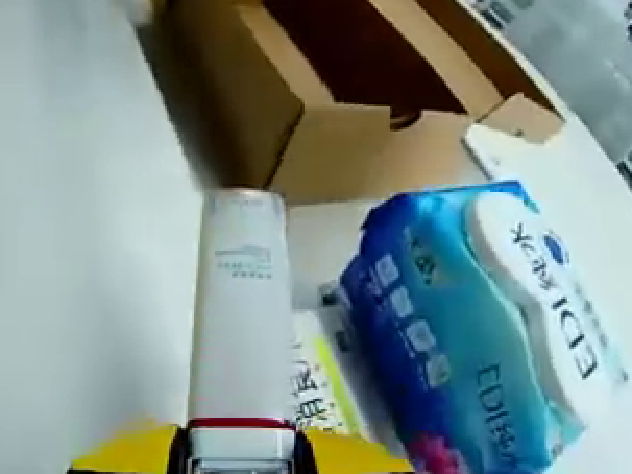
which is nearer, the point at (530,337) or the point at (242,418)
the point at (242,418)

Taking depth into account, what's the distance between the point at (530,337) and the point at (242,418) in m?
0.12m

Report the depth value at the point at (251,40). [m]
0.25m

